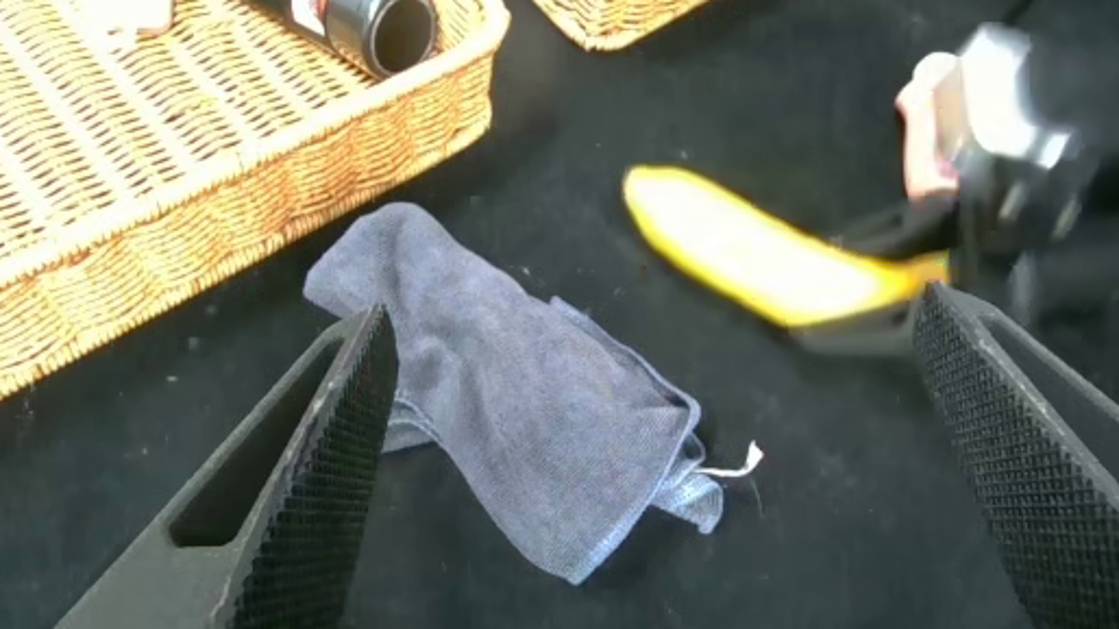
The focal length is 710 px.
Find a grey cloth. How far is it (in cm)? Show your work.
Position in the image: (560, 423)
Endpoints: (323, 257), (646, 506)
Apparent span = sqrt((646 - 323)^2 + (506 - 257)^2) = 408 px
Physical span: about 15.9 cm
Depth = focal length * physical span / apparent span = 710 * 15.9 / 408 = 27.7 cm
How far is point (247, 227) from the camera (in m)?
0.297
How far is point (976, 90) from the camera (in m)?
0.231
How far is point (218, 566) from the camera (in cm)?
7.2
